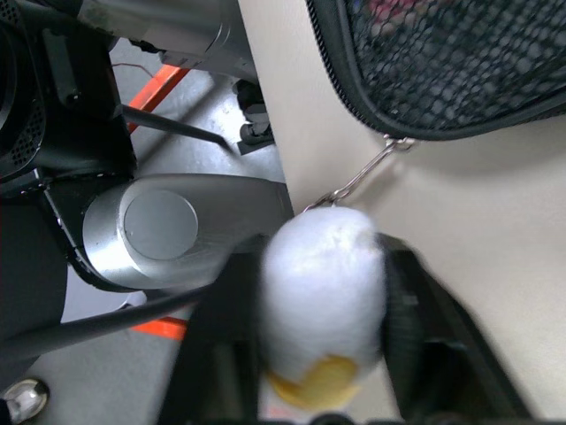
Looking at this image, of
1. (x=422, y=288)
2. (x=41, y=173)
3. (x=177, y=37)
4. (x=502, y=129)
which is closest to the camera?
(x=422, y=288)

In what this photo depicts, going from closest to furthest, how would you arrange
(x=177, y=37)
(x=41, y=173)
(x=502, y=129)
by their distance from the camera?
(x=502, y=129)
(x=41, y=173)
(x=177, y=37)

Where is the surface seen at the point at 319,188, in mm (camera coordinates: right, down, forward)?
(16, -9, 135)

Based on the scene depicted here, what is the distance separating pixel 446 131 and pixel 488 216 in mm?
33

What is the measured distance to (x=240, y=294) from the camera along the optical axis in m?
0.07

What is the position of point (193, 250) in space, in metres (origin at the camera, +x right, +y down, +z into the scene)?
(-0.060, 0.027, 0.248)

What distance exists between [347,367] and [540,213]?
0.09 metres

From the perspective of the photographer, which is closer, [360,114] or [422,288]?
[422,288]

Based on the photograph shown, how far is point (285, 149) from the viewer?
139 mm

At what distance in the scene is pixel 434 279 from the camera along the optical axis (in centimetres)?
7.6

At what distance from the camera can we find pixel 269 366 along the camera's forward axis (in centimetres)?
7.5

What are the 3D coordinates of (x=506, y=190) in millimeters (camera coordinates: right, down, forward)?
(76, -7, 115)

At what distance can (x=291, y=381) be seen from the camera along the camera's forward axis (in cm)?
7.4

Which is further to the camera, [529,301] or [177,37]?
[177,37]

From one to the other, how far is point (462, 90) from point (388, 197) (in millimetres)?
42

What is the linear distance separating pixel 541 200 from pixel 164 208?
205mm

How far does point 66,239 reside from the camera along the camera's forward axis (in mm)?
231

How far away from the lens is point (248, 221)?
28.7 cm

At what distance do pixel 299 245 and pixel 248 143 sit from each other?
76.9 cm

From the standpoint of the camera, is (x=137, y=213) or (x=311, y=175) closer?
(x=311, y=175)

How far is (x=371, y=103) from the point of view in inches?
4.72

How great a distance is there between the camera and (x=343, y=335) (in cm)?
7.1

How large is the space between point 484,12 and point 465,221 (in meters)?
0.07
